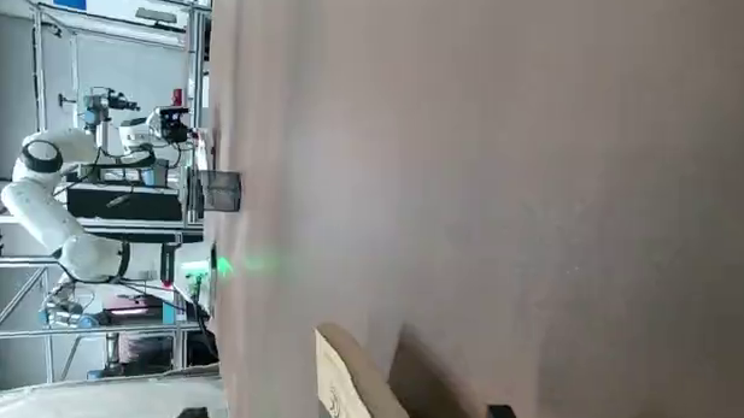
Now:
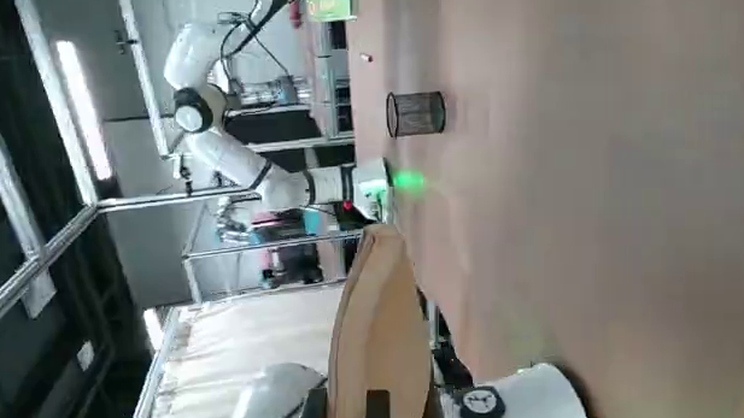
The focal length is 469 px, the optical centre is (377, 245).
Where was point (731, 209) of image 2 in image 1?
[344, 264]
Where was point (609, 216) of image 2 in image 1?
[300, 281]
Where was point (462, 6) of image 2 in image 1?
[252, 94]
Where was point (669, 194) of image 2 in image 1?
[322, 255]
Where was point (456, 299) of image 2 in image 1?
[234, 380]
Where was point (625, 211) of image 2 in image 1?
[306, 275]
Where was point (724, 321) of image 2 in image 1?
hidden
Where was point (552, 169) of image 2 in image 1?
[279, 239]
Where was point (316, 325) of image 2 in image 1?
out of view
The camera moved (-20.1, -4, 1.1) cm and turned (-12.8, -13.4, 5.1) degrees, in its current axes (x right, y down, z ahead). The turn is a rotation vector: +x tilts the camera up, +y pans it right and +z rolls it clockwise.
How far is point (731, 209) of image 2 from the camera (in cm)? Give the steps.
In image 1: (344, 264)
Lens distortion: small
Corrected for the turn = (344, 264) rotated by (12.8, 13.4, -5.1) degrees = (452, 155)
Disparity in x = 452 - 731 = -279 px
Pixels from centre = 452 - 377 = 75 px
Depth = (focal length * move right - pixels from centre * move ahead) / disparity = (469 * (-20.1) - 75 * 1.1) / (-279) = (-9426.9 - 82.5) / (-279) = -9509.4 / (-279) = 34.1 cm
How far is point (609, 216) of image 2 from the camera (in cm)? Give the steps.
In image 1: (300, 281)
Lens distortion: small
Corrected for the turn = (300, 281) rotated by (12.8, 13.4, -5.1) degrees = (409, 177)
Disparity in x = 409 - 609 = -200 px
Pixels from centre = 409 - 377 = 32 px
Depth = (focal length * move right - pixels from centre * move ahead) / disparity = (469 * (-20.1) - 32 * 1.1) / (-200) = (-9426.9 - 35.2) / (-200) = -9462.1 / (-200) = 47.3 cm
